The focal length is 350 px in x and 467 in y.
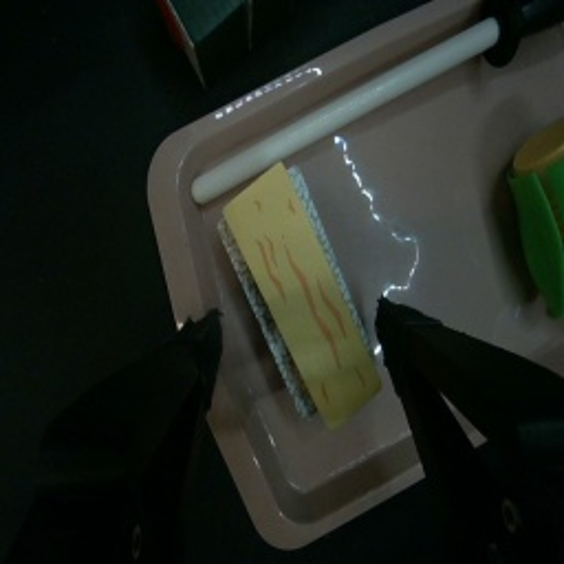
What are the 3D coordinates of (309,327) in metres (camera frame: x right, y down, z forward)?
(0.010, 0.012, 0.125)

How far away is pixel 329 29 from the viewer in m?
0.152

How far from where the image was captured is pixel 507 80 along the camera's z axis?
162mm

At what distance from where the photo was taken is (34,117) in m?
0.142

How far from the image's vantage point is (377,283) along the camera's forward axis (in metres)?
0.159

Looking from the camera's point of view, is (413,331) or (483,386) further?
(413,331)

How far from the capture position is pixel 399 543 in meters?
0.166

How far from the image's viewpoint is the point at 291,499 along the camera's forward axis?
157 millimetres

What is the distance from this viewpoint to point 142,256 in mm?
147

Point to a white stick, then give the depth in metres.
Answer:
[353, 104], 0.142 metres

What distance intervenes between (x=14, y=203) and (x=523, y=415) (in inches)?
7.17

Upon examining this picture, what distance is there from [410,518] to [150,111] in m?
0.185

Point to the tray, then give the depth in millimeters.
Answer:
[188,166], 140 millimeters

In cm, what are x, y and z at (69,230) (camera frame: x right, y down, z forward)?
(-8.9, -1.7, 14.4)

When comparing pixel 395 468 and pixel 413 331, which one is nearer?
pixel 413 331

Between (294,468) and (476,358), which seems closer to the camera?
(476,358)

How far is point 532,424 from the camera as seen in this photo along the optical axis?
0.235 ft

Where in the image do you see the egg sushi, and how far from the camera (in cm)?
[305,300], 12.4 cm

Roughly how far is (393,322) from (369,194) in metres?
0.050

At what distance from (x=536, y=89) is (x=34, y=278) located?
237mm
